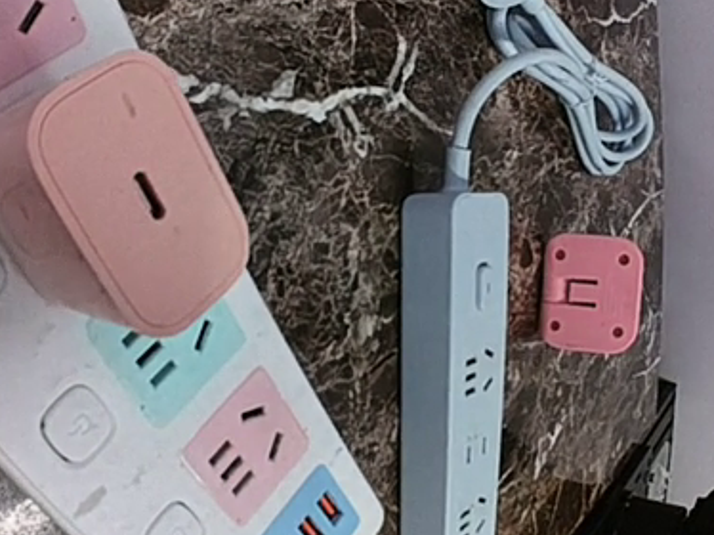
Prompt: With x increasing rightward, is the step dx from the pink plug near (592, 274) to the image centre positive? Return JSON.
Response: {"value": "no"}

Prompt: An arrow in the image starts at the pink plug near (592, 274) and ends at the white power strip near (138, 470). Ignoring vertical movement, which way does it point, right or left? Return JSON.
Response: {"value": "left"}

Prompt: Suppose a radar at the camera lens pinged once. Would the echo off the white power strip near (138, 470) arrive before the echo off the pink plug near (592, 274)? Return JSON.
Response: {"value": "yes"}

